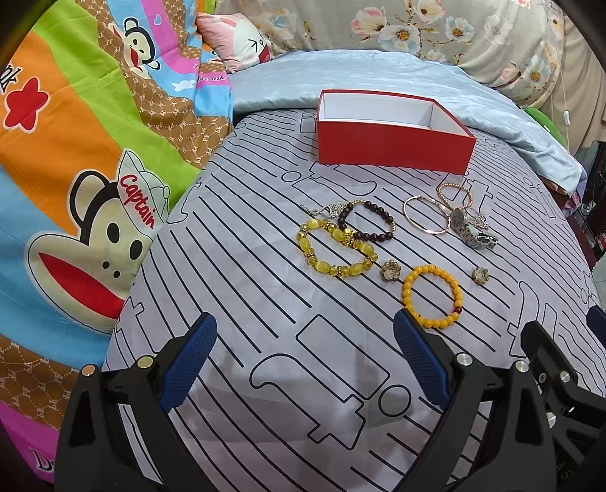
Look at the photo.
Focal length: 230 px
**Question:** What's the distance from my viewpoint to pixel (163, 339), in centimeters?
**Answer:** Depth: 17.3 centimeters.

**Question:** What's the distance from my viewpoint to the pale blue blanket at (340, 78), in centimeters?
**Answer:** Depth: 52.3 centimeters.

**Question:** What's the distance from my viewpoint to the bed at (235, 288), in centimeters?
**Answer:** Depth: 20.6 centimeters.

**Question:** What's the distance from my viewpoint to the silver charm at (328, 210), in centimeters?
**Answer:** Depth: 25.7 centimeters.

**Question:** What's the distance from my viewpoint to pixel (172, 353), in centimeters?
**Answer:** Depth: 7.3 centimeters.

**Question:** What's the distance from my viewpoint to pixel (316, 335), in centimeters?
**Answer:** Depth: 17.4 centimeters.

